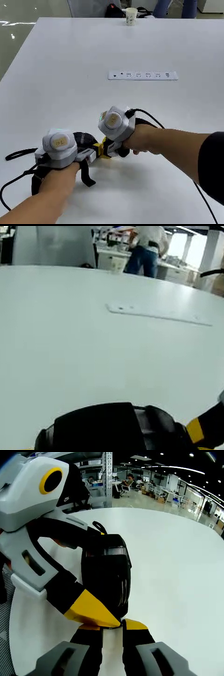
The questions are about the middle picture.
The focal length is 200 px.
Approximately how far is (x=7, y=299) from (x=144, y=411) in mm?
455

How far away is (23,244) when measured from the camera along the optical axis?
162.56 inches

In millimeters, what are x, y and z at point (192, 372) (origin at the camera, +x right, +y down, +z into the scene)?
(124, 51, 281)

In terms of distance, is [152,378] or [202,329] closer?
[152,378]

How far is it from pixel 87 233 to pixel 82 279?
694 millimetres

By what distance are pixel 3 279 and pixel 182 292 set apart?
78.4cm

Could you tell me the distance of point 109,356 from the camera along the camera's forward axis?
0.913ft

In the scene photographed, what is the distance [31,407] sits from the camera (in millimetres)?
172

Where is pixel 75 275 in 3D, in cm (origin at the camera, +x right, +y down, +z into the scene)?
(-14.7, -25.5, 76.5)

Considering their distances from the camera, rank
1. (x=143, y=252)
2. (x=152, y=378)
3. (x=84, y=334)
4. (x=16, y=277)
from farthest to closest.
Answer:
(x=143, y=252)
(x=16, y=277)
(x=84, y=334)
(x=152, y=378)

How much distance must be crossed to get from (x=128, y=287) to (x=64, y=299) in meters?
0.32

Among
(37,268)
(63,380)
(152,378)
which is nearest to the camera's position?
(63,380)

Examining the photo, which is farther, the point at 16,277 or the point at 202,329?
the point at 16,277

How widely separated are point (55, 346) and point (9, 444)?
0.538ft

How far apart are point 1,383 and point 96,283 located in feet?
1.78

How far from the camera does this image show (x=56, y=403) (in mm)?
184

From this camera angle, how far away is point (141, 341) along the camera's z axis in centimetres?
33.8

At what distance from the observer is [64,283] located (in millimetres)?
615

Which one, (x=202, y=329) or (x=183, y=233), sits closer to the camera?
(x=202, y=329)

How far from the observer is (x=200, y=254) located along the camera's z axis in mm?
5498

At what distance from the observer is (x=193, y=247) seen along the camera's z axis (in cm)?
554.6

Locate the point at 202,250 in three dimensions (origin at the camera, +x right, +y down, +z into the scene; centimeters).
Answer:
(284.4, -291.2, 544.7)

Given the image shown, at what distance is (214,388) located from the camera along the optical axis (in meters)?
0.25
